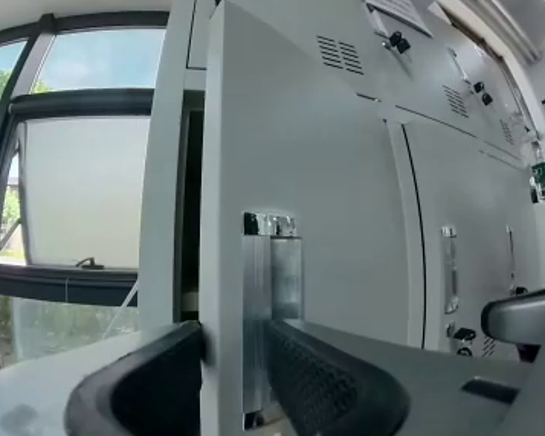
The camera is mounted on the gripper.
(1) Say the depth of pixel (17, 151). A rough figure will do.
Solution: 0.66 m.
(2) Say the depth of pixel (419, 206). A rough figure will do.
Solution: 0.28 m.
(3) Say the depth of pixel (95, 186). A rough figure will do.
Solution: 0.86 m.
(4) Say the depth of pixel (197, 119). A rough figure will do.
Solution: 0.23 m.
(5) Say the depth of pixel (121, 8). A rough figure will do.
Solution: 0.85 m.
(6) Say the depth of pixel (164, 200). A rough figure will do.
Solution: 0.18 m.
